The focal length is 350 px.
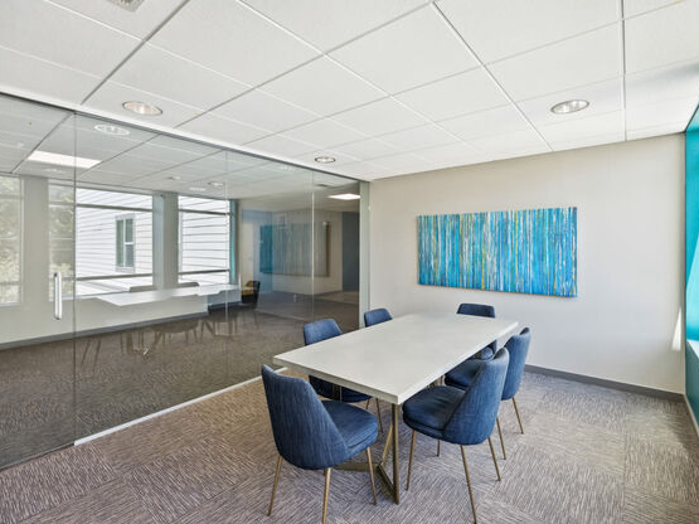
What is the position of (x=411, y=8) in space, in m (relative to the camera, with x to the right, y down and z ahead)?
(0.29, -1.18, 1.58)

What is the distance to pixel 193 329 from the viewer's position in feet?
12.0

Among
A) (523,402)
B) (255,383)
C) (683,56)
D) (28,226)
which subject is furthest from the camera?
(255,383)

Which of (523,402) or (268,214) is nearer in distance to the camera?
(523,402)

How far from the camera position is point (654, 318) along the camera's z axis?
130 inches

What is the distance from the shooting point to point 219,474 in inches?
95.3

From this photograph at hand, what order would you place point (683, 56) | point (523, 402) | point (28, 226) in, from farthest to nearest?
point (523, 402), point (28, 226), point (683, 56)

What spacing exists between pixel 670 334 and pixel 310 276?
414 centimetres

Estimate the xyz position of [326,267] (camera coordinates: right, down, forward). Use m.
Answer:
(-0.32, 0.08, 5.28)

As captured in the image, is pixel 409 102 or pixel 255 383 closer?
pixel 409 102

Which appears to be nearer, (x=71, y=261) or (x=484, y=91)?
(x=484, y=91)

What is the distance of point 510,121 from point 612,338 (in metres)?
2.58

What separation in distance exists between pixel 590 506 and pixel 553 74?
266 cm

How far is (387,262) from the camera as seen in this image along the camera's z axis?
18.2 feet

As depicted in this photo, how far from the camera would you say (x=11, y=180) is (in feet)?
8.50

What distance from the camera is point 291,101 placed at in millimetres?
2614

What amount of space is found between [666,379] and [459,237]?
8.68ft

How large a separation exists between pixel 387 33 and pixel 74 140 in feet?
8.62

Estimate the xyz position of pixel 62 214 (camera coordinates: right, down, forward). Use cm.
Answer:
(-221, -37, 283)

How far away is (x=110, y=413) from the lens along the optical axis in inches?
123

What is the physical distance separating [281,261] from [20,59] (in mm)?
2817

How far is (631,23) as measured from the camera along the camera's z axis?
63.5 inches

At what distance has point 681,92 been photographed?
2310 mm
